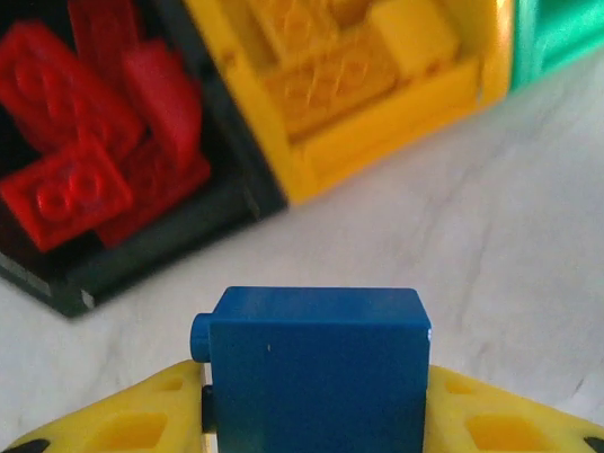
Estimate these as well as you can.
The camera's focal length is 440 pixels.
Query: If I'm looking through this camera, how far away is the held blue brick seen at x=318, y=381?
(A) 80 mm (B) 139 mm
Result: (A)
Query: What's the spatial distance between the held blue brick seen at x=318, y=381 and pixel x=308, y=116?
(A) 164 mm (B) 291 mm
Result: (A)
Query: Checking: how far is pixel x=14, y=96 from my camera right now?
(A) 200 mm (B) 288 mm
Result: (A)
